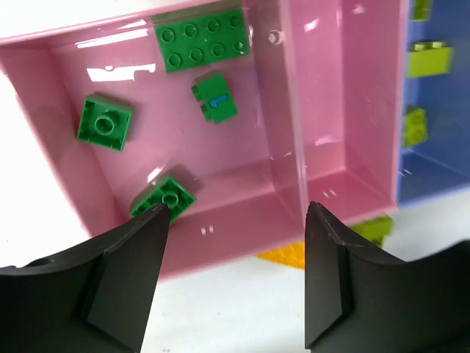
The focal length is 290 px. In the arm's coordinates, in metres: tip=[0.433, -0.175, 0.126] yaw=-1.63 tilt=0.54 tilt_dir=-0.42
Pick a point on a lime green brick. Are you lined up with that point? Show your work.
Lime green brick: pixel (415, 126)
Spot straight below the gripper: (202, 152)
Offset right in the image ≈ 0.189 m
Offset up in the image ≈ 0.021 m
Image right, in the arm's axes = (cos(yaw), sin(yaw)) = (cos(-1.63), sin(-1.63)) = (-0.059, -0.998)
Image up, in the arm's axes = (-sin(yaw), cos(yaw)) = (0.998, -0.059)
Move = offset right · image right + offset up · image up = 0.189 · (-0.059, -0.998) + 0.021 · (0.998, -0.059) = (0.010, -0.190) m
Target = tip + move = (0.433, -0.175) + (0.010, -0.190) = (0.443, -0.365) m
Distance to move = √(0.010² + (-0.190)²) = 0.190 m
Lined up (within 0.02 m)? 0.190 ≥ 0.02, so no
